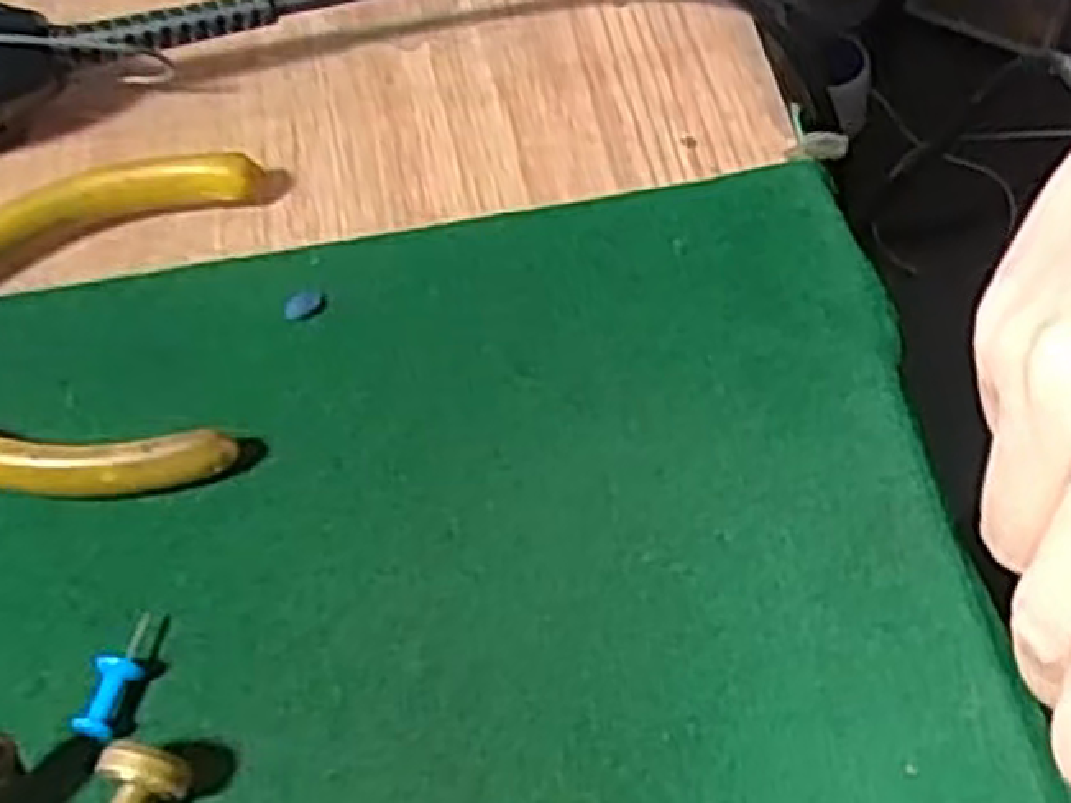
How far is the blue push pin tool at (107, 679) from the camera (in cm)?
23.3
